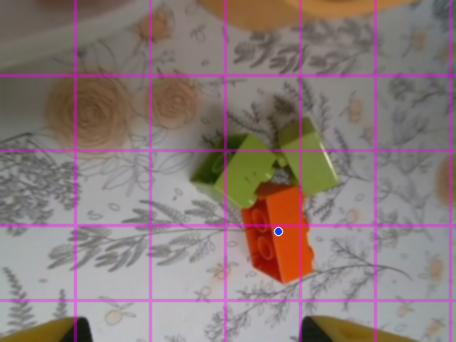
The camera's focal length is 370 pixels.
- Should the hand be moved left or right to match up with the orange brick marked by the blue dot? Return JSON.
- {"answer": "right"}
